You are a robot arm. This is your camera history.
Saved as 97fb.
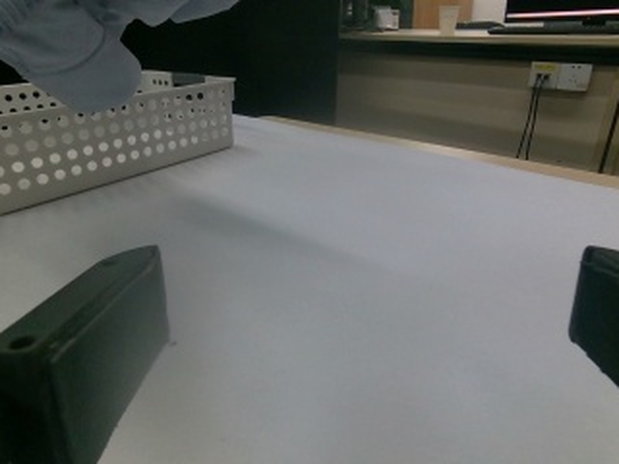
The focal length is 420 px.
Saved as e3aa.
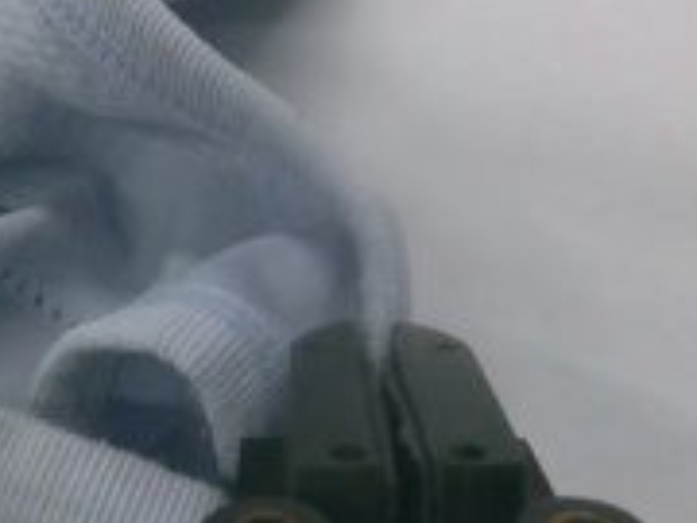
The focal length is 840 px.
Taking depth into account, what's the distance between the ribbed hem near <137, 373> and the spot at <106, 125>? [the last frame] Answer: 4.4 cm
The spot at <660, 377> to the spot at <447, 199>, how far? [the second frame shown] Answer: Around 4.9 cm, point to point.
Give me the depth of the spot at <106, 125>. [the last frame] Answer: Close to 14.1 cm.
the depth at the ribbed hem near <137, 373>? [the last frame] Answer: It's about 12.4 cm away.
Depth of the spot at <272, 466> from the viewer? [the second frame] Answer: Depth: 8.8 cm.
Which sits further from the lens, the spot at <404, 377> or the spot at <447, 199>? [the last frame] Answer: The spot at <447, 199>, I'd say.
